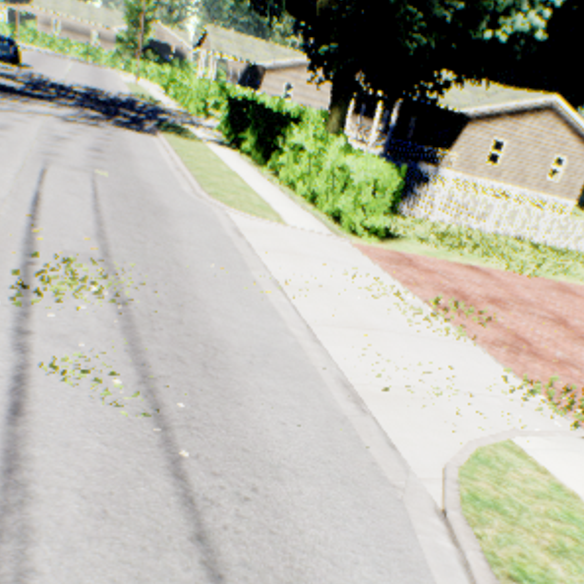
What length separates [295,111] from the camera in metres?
59.6

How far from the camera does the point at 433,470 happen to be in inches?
250

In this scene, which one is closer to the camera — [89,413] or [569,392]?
[89,413]

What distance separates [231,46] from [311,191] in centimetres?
5176

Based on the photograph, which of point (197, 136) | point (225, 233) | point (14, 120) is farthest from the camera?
point (197, 136)

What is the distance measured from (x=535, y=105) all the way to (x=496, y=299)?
3130 centimetres

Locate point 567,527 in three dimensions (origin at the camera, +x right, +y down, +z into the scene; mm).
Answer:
(2691, 2298, 5678)

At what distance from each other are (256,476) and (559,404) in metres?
5.67

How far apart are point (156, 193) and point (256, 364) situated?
33.5ft

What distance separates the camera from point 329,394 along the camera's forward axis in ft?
25.0

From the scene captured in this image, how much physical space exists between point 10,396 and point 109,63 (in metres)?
88.7

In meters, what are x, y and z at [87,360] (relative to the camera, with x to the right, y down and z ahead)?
(-2.25, 0.82, 7.08)

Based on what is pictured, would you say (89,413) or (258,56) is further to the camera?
(258,56)

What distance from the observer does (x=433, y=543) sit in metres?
5.12

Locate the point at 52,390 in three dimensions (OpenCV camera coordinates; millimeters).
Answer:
(-2373, 1023, 6307)

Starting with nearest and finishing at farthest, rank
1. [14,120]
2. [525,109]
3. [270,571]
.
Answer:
1. [270,571]
2. [14,120]
3. [525,109]

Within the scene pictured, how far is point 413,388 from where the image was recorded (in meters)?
8.38

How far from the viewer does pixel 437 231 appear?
2327 cm

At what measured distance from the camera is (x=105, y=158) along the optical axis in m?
20.7

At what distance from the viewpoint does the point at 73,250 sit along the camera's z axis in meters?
10.9

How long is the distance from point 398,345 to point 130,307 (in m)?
4.06

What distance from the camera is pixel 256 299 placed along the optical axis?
10.6 m

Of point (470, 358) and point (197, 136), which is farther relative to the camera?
point (197, 136)
